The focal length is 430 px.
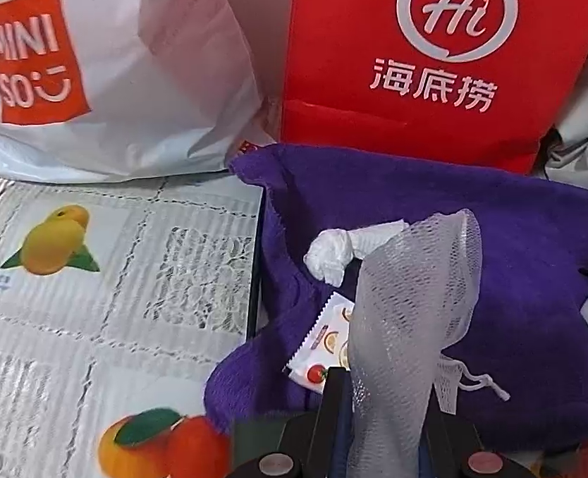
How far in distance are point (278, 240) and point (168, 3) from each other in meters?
0.158

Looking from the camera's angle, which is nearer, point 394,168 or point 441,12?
point 441,12

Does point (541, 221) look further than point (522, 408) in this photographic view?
Yes

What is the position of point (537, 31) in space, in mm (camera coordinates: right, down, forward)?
(167, -156, 251)

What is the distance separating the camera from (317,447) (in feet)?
0.261

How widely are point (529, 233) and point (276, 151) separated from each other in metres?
0.219

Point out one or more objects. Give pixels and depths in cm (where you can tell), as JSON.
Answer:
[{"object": "thin mesh bag", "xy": [405, 338]}, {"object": "purple towel", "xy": [510, 240], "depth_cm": 31.9}, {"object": "small fruit-print packet", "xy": [323, 345], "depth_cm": 24.1}, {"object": "knotted white cloth", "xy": [338, 254], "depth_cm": 27.4}, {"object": "fruit-print table cover", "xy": [31, 345], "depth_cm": 23.5}]

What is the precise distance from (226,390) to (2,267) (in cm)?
20.9

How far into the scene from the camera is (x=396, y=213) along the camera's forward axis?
1.059 ft

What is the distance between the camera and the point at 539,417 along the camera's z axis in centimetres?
19.0

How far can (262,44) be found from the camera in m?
0.348

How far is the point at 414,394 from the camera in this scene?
99mm

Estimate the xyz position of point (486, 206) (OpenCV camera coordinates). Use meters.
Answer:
(0.158, -0.028, 0.332)

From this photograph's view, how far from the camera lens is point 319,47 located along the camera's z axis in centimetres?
29.7

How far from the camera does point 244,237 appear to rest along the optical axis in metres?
0.305

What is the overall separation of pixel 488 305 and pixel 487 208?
9.6 centimetres

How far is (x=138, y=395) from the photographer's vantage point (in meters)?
0.223
